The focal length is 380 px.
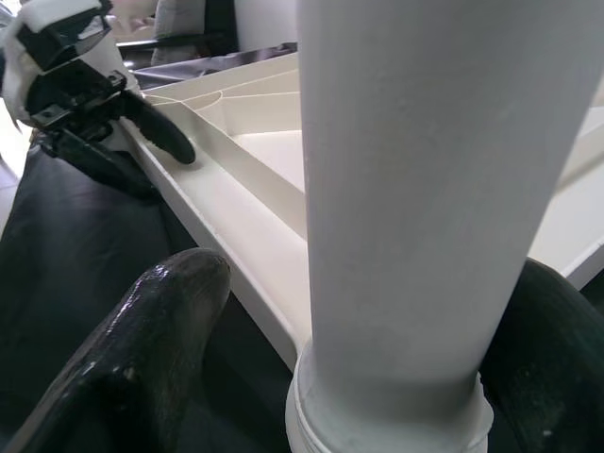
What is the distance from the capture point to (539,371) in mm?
62

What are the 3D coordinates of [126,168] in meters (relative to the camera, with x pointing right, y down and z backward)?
(-0.122, -0.036, -0.265)

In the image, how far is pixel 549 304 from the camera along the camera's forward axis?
6.4 centimetres

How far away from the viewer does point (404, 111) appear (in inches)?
1.91

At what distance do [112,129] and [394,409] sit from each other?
0.304 m

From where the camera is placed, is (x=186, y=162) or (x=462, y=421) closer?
(x=462, y=421)

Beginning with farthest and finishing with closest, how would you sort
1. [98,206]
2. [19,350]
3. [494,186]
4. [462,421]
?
[98,206]
[19,350]
[462,421]
[494,186]

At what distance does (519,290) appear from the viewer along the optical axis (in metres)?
0.066

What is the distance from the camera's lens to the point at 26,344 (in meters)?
0.164

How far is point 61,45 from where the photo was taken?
0.811 feet

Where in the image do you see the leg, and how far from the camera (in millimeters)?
[425, 209], 52 millimeters

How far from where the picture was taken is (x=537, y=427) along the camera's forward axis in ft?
0.202

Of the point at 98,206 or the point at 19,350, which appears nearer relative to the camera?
the point at 19,350

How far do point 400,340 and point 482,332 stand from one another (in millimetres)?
15

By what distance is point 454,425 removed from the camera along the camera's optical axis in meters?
0.072

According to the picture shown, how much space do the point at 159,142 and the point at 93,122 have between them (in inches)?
1.93

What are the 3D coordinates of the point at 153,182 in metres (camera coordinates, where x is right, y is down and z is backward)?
(-0.105, -0.027, -0.268)

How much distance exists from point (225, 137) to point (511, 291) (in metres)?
0.237
